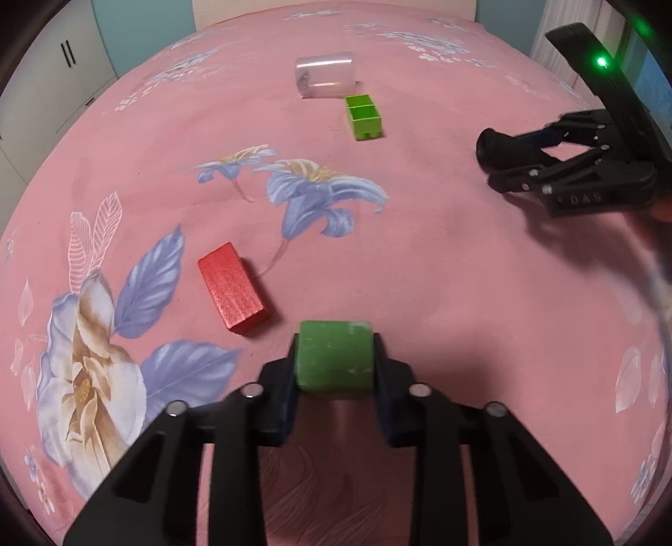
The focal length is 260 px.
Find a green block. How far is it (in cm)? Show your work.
Pixel: (334, 357)
Edge pixels: (294, 359), (373, 360)
Size in pixels = sqrt((373 - 294)^2 + (360 - 359)^2) = 79 px
Real size ≈ 3.0 cm
Depth = focal length * real size / size in pixels = 260 * 3.0 / 79 = 9.9 cm
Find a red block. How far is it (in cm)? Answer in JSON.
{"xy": [230, 290], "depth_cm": 11.0}
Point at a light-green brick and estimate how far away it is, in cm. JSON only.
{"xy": [363, 117], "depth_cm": 17.0}
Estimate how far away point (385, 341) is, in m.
0.11
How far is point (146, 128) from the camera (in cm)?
21.0
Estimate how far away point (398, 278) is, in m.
0.13
